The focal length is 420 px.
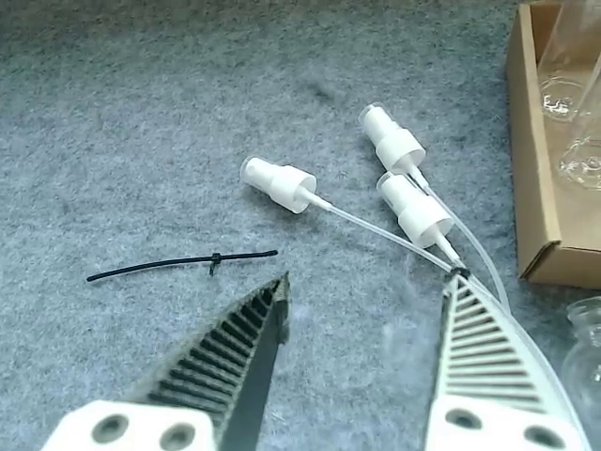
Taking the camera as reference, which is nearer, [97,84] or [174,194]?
[174,194]

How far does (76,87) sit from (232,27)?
0.421 ft

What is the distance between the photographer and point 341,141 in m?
0.260

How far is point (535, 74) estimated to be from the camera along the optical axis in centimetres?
21.1

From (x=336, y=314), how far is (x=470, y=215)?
87 millimetres

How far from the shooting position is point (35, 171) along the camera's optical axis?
290 millimetres

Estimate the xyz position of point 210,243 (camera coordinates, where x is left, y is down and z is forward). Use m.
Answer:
(0.050, 0.010, 0.241)

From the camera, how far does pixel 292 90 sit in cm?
28.8

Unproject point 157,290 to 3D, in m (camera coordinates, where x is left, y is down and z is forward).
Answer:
(0.078, 0.035, 0.232)

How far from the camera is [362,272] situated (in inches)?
8.54

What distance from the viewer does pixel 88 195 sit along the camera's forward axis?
272mm

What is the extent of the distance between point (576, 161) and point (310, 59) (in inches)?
7.01

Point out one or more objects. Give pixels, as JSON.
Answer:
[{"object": "black cable tie", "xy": [216, 257]}]

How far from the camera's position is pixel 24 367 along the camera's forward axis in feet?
0.730

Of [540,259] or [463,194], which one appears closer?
[540,259]

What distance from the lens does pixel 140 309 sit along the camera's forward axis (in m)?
0.228

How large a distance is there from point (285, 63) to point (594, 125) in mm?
196

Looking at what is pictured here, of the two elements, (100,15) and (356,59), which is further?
(100,15)
